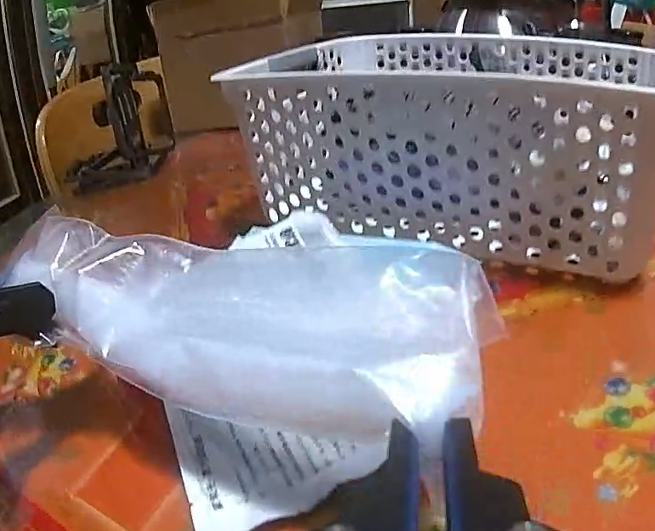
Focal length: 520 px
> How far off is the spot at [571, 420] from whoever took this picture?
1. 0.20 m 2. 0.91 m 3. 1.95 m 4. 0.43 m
1.
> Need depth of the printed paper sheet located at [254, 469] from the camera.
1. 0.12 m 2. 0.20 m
2.
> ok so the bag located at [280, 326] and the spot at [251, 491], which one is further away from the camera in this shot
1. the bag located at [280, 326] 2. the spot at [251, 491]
2.
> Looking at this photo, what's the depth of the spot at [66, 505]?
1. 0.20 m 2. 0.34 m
1.
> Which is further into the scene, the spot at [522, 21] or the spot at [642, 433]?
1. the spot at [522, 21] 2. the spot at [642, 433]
1.
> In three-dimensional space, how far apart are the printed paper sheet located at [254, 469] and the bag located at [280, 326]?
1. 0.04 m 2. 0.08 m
2.
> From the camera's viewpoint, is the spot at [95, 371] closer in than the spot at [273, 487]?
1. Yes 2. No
2.
